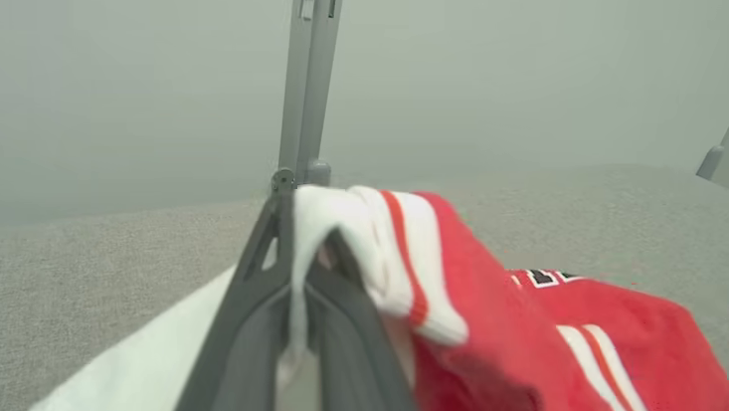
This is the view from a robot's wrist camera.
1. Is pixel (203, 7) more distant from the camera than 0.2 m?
Yes
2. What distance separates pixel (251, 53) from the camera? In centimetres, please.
The camera is 49.9 cm from pixel (251, 53).
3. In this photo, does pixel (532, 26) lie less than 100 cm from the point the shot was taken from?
Yes
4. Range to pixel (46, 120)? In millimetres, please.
443 mm, roughly.
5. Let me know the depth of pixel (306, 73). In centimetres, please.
53.4 cm, roughly.
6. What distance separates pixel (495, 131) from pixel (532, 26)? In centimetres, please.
The distance is about 14.1 cm.
